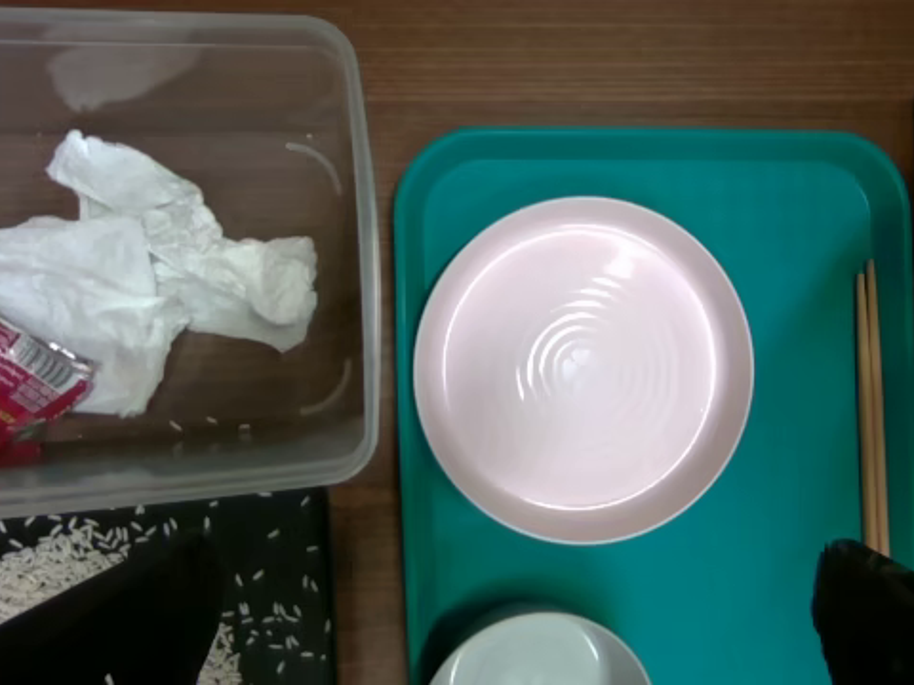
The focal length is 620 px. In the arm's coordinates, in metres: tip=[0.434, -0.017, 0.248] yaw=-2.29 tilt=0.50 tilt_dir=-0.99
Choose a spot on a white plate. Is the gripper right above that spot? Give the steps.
White plate: pixel (585, 345)
Spot straight below the gripper: (452, 419)
Gap right in the picture ≈ 0.074 m
Gap up in the picture ≈ 0.041 m
Picture right, in the arm's axes = (cos(yaw), sin(yaw)) = (cos(-2.29), sin(-2.29)) = (-0.659, -0.752)
Picture up, in the arm's axes = (-sin(yaw), cos(yaw)) = (0.752, -0.659)
Move = gap right × picture right + gap up × picture up = 0.074 × (-0.659, -0.752) + 0.041 × (0.752, -0.659) = (-0.018, -0.083) m
Target = tip + move = (0.434, -0.017) + (-0.018, -0.083) = (0.416, -0.100) m
Length of the move = √((-0.018)² + (-0.083)²) = 0.085 m
Lined up (within 0.02 m)? 0.085 ≥ 0.02, so no
